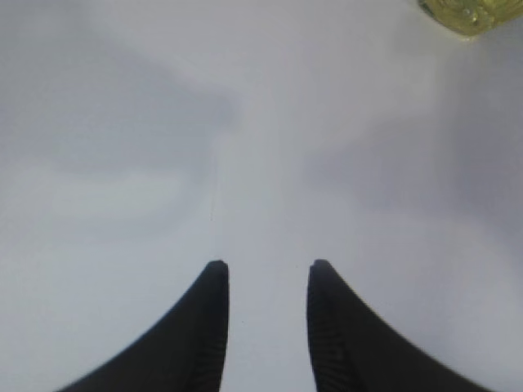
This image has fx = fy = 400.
Q: Would moving the gripper 100 millimetres in its pointing direction leave it still before the yellow bottle at x=467, y=16? Reply YES or NO.
A: YES
Q: Estimate how far the yellow bottle at x=467, y=16 sits to the left or right of the gripper tips. Answer in mm. Count right as positive.
A: 135
